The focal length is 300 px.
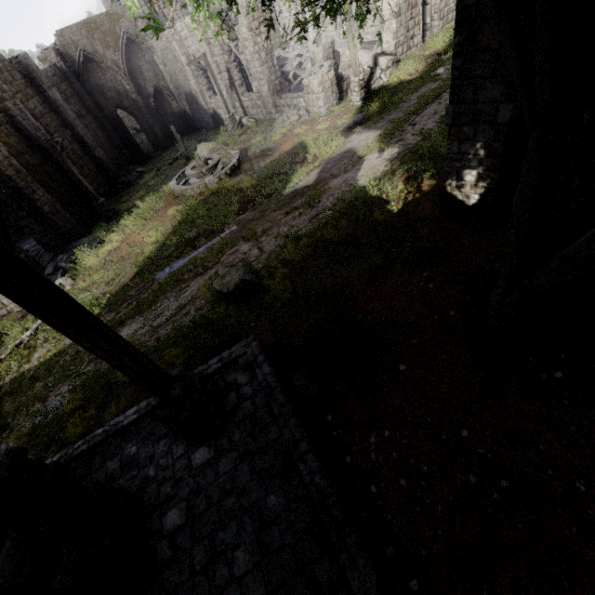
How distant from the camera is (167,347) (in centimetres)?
859

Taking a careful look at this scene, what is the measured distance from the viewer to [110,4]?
26.7 m

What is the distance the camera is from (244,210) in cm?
1249

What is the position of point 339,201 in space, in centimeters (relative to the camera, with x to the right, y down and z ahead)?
(149, -338, 1046)

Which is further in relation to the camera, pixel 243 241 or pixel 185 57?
pixel 185 57

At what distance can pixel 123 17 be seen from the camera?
24.3 metres

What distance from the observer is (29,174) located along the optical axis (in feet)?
52.5

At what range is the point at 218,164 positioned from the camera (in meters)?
16.6

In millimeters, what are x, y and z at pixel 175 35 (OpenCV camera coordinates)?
(-9419, -20164, 22922)

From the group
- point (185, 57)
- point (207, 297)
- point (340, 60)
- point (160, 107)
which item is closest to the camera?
point (207, 297)

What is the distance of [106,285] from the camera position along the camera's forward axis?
1225cm

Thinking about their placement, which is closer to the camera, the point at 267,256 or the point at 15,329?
the point at 267,256

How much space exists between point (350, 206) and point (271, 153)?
779 cm

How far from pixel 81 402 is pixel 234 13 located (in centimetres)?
2616

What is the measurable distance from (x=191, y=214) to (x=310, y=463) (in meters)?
12.2

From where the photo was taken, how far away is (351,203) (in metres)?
10.2

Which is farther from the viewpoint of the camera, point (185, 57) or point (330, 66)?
point (185, 57)

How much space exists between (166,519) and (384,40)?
81.8 feet

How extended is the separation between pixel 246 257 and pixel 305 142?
7089 mm

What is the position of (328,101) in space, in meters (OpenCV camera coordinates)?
(1.74, -10.96, 16.66)

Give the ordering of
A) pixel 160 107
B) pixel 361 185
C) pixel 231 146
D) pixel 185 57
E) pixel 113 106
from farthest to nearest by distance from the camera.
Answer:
1. pixel 160 107
2. pixel 113 106
3. pixel 185 57
4. pixel 231 146
5. pixel 361 185

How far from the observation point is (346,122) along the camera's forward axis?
15.0 meters

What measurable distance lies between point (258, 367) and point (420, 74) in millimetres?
18345
